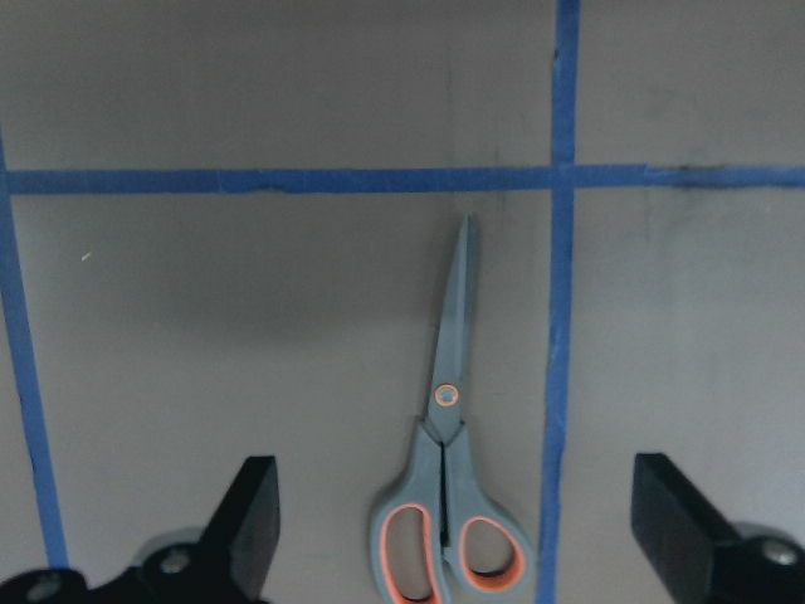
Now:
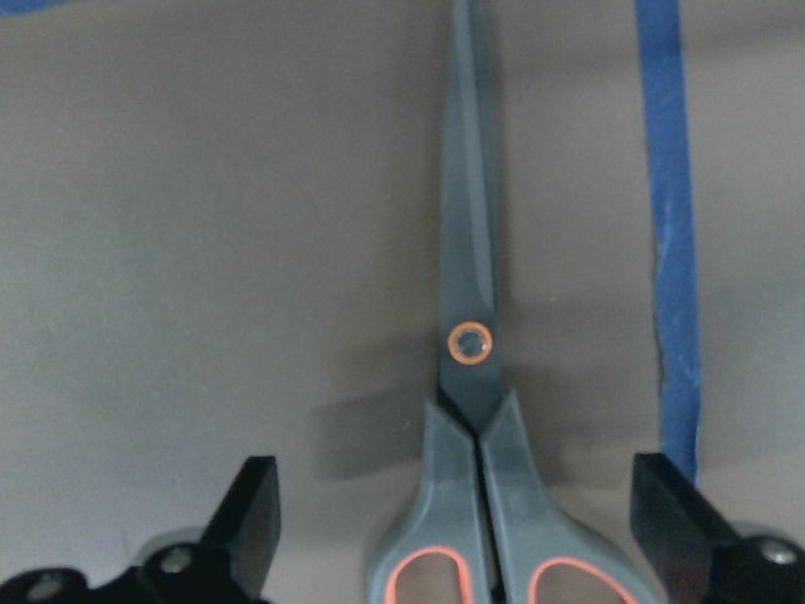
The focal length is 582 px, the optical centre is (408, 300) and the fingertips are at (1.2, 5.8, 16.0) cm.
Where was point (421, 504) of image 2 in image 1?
[409, 479]
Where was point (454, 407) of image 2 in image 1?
[434, 427]
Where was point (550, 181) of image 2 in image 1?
[498, 315]
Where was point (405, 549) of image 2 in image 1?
[397, 503]
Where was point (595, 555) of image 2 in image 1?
[499, 517]
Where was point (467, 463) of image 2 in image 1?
[436, 459]
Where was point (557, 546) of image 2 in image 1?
[479, 510]
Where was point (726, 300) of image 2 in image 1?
[583, 385]
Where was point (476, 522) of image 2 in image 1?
[437, 492]
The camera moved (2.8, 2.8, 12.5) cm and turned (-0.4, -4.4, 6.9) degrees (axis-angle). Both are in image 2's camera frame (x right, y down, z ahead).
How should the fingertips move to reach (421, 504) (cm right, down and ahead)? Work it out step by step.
In image 1: (409, 479)
Lens distortion: small
Corrected for the turn = (409, 479) rotated by (0.4, 4.4, -6.9) degrees = (475, 471)
Disparity in x = 475 - 421 = 54 px
Pixels from centre = 475 - 408 = 67 px
Depth = (focal length * move right - pixels from centre * move ahead) / disparity = (582 * 2.8 - 67 * 12.5) / 54 = (1629.6 - 837.5) / 54 = 792.1 / 54 = 14.7 cm
Right of the camera = (x - centre x) * depth / focal length = (421 - 408) * 14.7 / 582 = 0.3 cm
Down from the camera = (y - centre y) * depth / focal length = (504 - 300) * 14.7 / 582 = 5.2 cm
Offset = (right, down, depth) - fingertips = (0.3, 5.2, 14.7) - (1.2, 5.8, 16.0) = (-0.9, -0.6, -1.3) cm
Would the fingertips close on that exact spot? yes
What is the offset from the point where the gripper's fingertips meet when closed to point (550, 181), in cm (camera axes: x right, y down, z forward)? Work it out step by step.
In image 1: (498, 315)
Lens distortion: small
Corrected for the turn = (498, 315) rotated by (0.4, 4.4, -6.9) degrees = (545, 297)
Disparity in y = 297 - 181 = 116 px
Pixels from centre = 297 - 300 = -3 px
Depth = (focal length * move down - pixels from centre * move ahead) / disparity = (582 * 2.8 - (-3) * 12.5) / 116 = (1629.6 - (-37.5)) / 116 = 1667.1 / 116 = 14.4 cm
Right of the camera = (x - centre x) * depth / focal length = (550 - 408) * 14.4 / 582 = 3.5 cm
Down from the camera = (y - centre y) * depth / focal length = (181 - 300) * 14.4 / 582 = -2.9 cm
Offset = (right, down, depth) - fingertips = (3.5, -2.9, 14.4) - (1.2, 5.8, 16.0) = (2.3, -8.7, -1.6) cm
Would the fingertips close on that exact spot? no
